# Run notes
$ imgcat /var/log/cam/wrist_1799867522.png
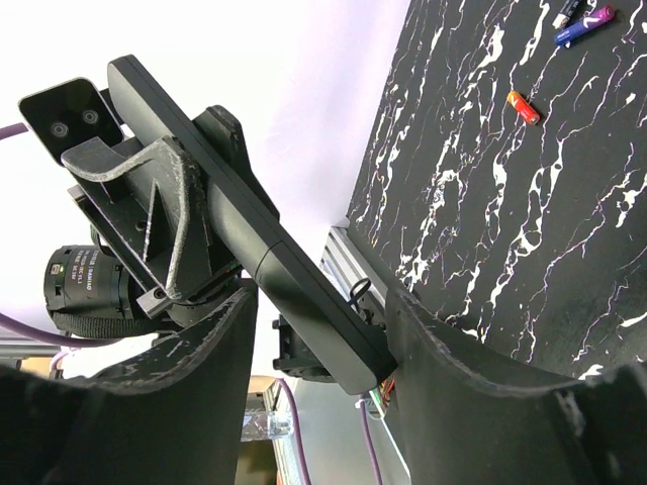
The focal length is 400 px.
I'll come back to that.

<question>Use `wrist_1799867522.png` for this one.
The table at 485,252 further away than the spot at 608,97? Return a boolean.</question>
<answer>True</answer>
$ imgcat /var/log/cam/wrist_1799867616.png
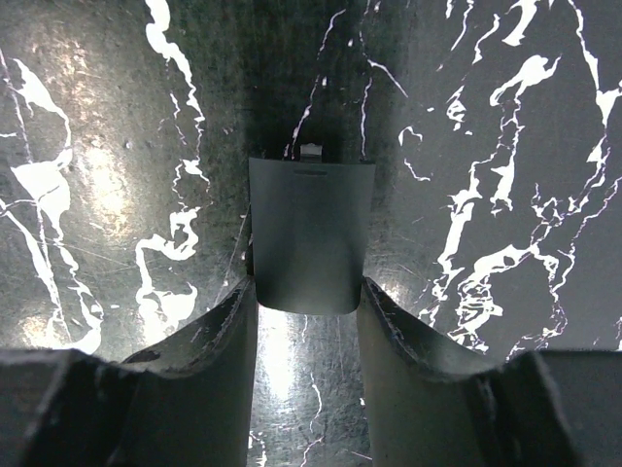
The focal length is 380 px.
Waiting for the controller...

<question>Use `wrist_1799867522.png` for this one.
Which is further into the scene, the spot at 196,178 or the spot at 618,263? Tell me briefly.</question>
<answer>That would be the spot at 618,263.</answer>
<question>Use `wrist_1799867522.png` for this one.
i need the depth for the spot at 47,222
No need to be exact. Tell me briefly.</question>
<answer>That's 62 cm.</answer>
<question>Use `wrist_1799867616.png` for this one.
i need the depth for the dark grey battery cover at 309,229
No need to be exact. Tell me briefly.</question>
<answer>Depth: 12 cm.</answer>
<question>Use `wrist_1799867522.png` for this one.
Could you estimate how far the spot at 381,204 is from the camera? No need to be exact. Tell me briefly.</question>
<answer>60 cm, roughly.</answer>
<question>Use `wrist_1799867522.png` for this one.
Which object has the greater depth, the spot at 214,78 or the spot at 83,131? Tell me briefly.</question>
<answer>The spot at 214,78.</answer>
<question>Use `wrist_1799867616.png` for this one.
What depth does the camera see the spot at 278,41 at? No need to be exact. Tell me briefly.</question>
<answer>Estimated at 11 cm.</answer>
